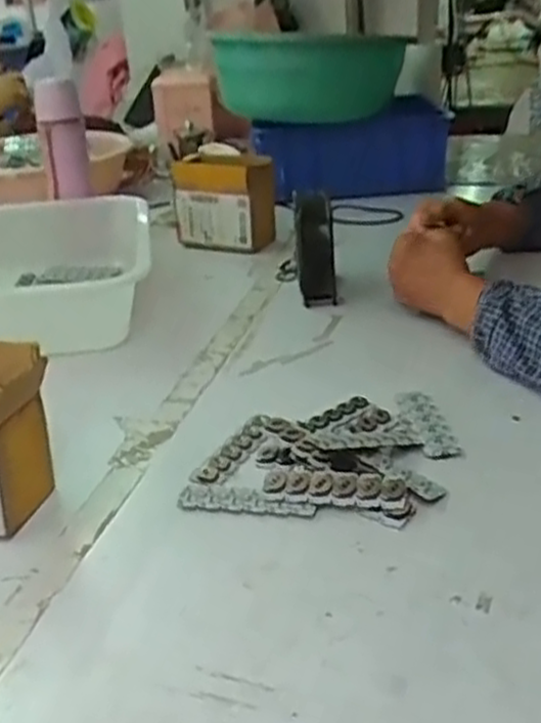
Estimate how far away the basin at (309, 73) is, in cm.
133.4
